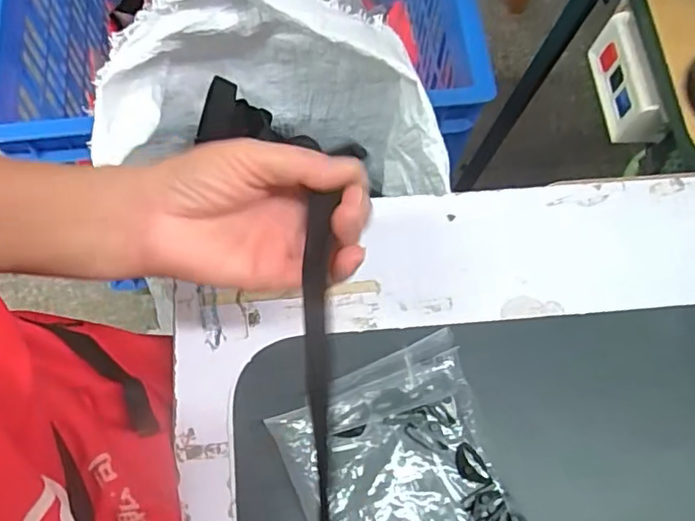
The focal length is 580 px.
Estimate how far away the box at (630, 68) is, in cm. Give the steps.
Edges: (615, 11), (655, 143)
Actual size ≈ 12.7 cm
Size in pixels = √((655 − 615)² + (143 − 11)²) = 138 px
Depth = focal length × actual size ÷ size in pixels = 580 × 12.7 ÷ 138 = 53.4 cm
